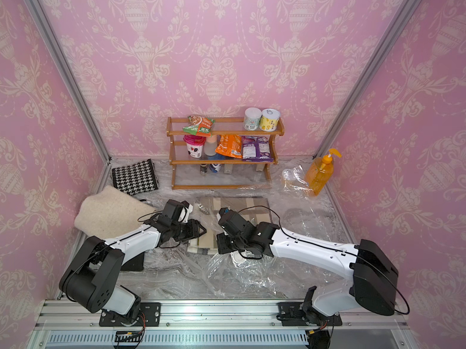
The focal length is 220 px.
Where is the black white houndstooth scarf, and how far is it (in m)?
(138, 177), 1.085 m
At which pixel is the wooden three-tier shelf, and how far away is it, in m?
(194, 141), 0.952 m
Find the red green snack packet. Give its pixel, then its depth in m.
(199, 125), 0.891 m
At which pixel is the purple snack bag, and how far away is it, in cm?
(256, 148), 101.5 cm
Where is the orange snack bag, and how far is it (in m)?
(229, 145), 1.022 m
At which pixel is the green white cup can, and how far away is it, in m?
(252, 123), 0.900 m
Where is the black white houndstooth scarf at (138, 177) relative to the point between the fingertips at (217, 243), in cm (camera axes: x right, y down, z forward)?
-36.8, -24.5, 26.4
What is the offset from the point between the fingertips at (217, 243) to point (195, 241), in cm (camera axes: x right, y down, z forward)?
-8.7, 1.0, 6.3
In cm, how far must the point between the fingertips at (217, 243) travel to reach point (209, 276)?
13.4
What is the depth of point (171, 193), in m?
1.08
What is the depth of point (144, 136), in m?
1.16
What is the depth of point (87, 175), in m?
1.06
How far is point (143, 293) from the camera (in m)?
0.80
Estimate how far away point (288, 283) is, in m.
0.81
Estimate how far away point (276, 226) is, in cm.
58.4
